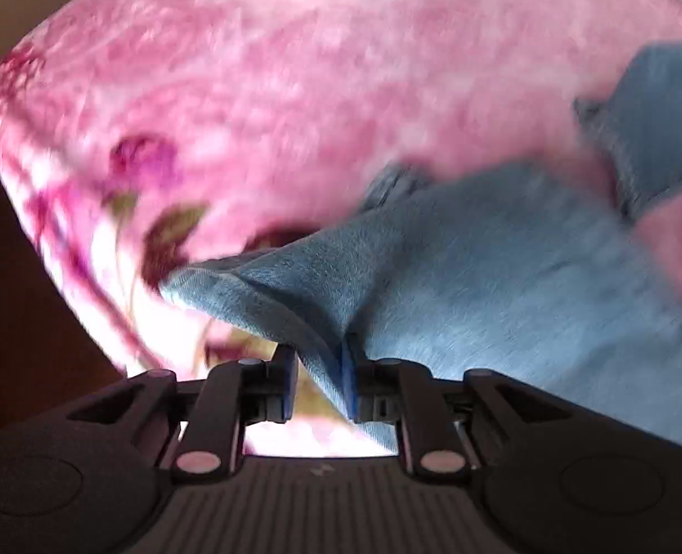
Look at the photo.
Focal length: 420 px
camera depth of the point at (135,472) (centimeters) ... 6
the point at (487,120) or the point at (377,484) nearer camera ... point at (377,484)
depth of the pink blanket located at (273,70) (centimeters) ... 28
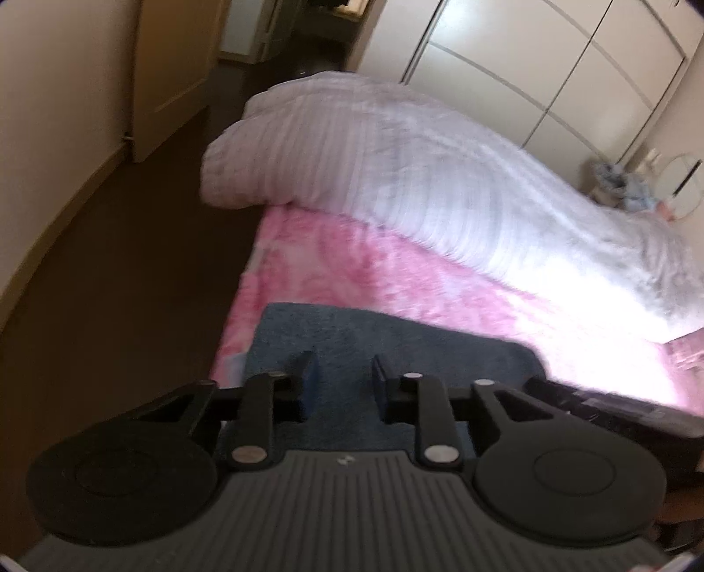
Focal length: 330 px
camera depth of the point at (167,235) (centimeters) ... 95
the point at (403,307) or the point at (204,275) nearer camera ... point at (403,307)
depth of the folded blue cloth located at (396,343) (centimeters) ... 18
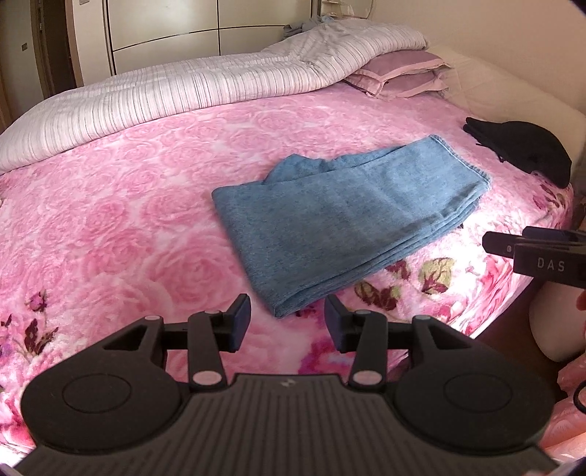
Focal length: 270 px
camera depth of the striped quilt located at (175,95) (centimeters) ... 70
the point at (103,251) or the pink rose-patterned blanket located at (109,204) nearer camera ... point at (103,251)
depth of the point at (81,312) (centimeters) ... 26
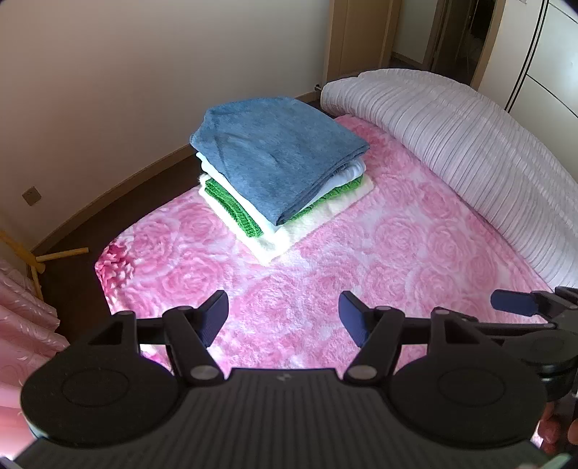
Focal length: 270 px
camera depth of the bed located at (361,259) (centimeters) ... 53
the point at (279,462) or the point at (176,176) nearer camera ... point at (279,462)
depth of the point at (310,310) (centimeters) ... 46
